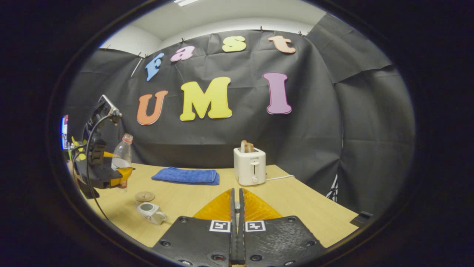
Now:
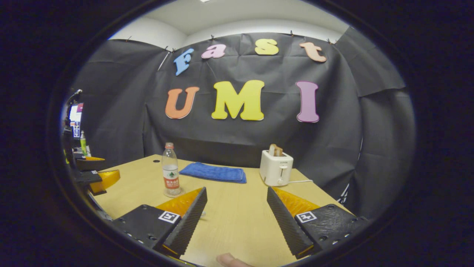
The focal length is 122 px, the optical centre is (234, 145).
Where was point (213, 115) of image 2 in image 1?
[181, 117]
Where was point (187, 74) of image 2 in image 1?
[157, 78]
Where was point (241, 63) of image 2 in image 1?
[208, 62]
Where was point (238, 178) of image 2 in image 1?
[209, 179]
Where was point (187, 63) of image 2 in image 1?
[157, 67]
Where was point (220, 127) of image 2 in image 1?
[189, 128]
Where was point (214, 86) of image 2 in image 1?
[181, 87]
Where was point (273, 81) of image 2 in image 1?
[240, 76]
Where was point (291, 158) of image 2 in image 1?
[263, 153]
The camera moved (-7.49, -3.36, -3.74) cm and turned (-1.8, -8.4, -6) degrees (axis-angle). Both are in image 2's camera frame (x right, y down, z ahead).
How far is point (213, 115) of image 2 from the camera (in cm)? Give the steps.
In image 1: (181, 117)
Lens distortion: too large to triangulate
Estimated depth ≈ 86.1 cm
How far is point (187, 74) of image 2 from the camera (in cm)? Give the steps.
In image 1: (157, 78)
Lens distortion: too large to triangulate
Estimated depth ≈ 88.0 cm
